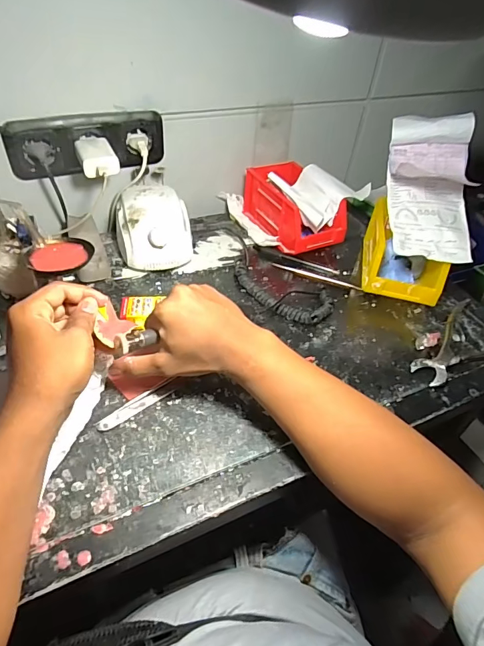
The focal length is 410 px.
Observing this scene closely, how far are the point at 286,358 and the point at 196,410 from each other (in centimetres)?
11.8

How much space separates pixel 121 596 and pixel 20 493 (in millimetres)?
189

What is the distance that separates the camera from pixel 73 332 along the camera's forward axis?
0.342 meters

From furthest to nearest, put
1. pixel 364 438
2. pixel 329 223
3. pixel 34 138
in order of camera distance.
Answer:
1. pixel 329 223
2. pixel 34 138
3. pixel 364 438

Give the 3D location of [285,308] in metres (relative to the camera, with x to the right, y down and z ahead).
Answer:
(0.059, -0.019, 0.552)

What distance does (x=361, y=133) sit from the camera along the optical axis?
805 millimetres

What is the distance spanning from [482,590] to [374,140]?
76.6 centimetres

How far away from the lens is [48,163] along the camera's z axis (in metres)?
0.569

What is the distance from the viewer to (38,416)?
31.7 cm

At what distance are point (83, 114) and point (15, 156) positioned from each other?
0.360 ft

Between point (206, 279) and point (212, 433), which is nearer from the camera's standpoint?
point (212, 433)

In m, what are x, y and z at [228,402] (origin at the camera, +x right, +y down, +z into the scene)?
(-0.015, 0.088, 0.455)

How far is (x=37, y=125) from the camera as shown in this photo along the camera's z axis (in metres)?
0.551

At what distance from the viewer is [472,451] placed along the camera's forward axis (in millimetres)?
620

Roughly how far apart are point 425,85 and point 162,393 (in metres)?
0.966

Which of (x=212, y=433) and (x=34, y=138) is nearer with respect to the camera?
(x=212, y=433)

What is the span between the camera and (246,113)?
0.655 meters

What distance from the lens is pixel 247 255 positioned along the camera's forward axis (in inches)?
25.70

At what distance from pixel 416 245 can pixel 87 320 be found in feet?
1.402

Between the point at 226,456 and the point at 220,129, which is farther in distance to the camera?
the point at 220,129

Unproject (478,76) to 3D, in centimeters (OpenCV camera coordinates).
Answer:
(53.2, -55.4, 91.8)

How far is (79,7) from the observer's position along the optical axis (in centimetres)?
49.4

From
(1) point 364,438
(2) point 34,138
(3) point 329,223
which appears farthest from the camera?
(3) point 329,223
